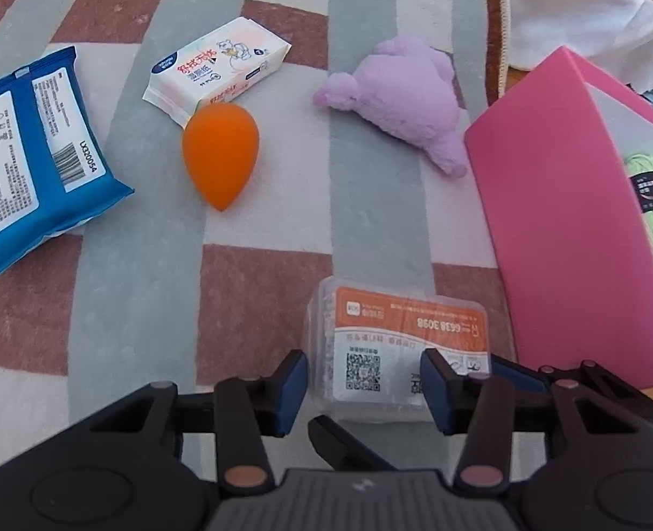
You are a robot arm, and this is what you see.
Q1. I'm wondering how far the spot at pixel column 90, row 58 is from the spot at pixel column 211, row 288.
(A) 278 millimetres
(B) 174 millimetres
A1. (B) 174 millimetres

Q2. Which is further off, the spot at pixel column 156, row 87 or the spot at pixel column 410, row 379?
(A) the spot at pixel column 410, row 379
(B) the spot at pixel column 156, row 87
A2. (B) the spot at pixel column 156, row 87

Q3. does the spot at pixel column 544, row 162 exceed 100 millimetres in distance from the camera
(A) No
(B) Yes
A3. (B) Yes

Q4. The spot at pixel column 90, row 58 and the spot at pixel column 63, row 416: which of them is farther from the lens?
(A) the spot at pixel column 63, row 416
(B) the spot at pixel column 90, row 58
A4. (B) the spot at pixel column 90, row 58

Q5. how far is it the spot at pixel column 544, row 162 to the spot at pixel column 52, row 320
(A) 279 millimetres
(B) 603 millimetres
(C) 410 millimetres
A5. (A) 279 millimetres

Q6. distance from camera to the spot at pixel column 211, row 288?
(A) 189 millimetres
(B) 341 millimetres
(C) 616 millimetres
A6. (A) 189 millimetres

